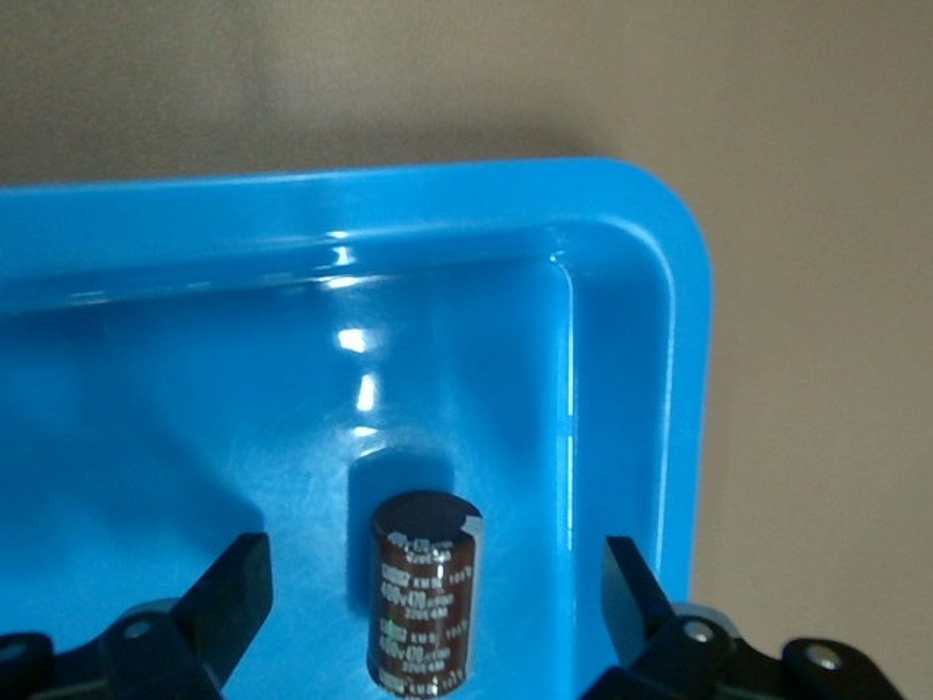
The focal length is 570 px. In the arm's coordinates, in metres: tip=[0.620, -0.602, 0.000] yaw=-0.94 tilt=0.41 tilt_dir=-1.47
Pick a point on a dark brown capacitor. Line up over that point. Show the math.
Dark brown capacitor: at (429, 531)
Going straight down, the gripper lands at: (435, 569)
Offset right in the picture ≈ -0.005 m
Offset up in the picture ≈ 0.024 m
Picture right, in the arm's axes = (cos(yaw), sin(yaw)) = (cos(-0.94), sin(-0.94)) = (0.590, -0.808)
Picture up, in the arm's axes = (-sin(yaw), cos(yaw)) = (0.808, 0.590)
Move = offset right · picture right + offset up · picture up = -0.005 · (0.590, -0.808) + 0.024 · (0.808, 0.590) = (0.016, 0.018) m
Target = tip + move = (0.620, -0.602) + (0.016, 0.018) = (0.636, -0.584) m
Length of the move = √(0.016² + 0.018²) = 0.024 m
Already lined up (within 0.02 m)? 0.024 ≥ 0.02, so no
